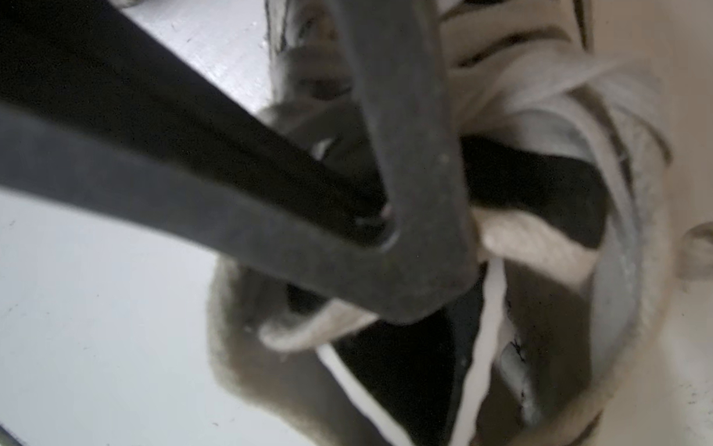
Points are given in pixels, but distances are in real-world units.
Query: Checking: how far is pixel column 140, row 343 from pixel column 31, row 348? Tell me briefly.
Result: About 5.1cm apart.
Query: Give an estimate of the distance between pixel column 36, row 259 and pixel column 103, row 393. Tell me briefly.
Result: They're about 6.4cm apart.
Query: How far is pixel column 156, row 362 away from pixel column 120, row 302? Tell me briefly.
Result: The distance is about 3.0cm.
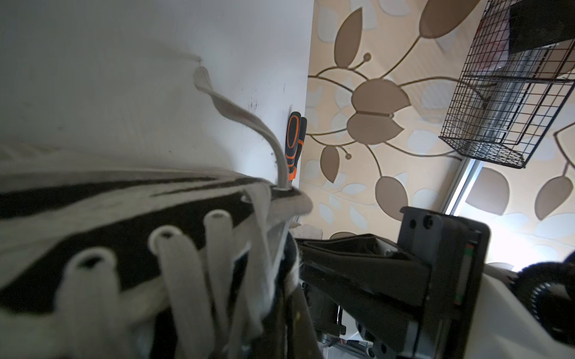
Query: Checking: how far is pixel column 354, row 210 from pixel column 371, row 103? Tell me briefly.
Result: About 30.1cm apart.
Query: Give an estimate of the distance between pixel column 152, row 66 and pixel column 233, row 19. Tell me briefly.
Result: They're about 8.8cm apart.
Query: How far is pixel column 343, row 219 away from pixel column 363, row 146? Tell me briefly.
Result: The distance is about 23.8cm.
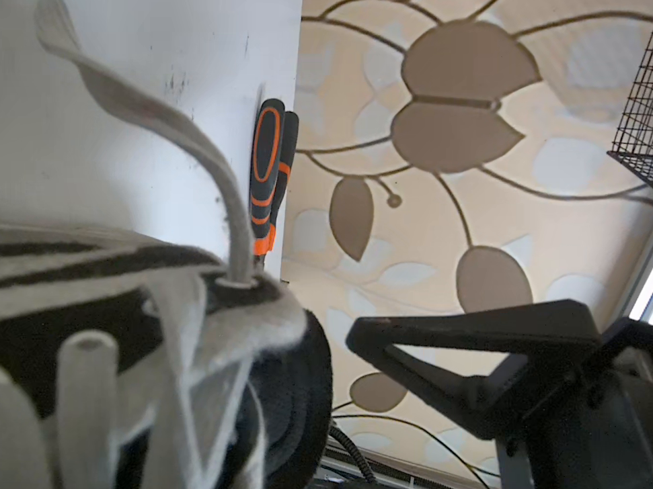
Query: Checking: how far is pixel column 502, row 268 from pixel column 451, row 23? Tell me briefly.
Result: About 27.2cm apart.
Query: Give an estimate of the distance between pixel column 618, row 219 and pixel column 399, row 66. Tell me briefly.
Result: They're about 28.2cm apart.
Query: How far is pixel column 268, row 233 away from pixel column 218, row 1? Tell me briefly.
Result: The distance is about 18.6cm.
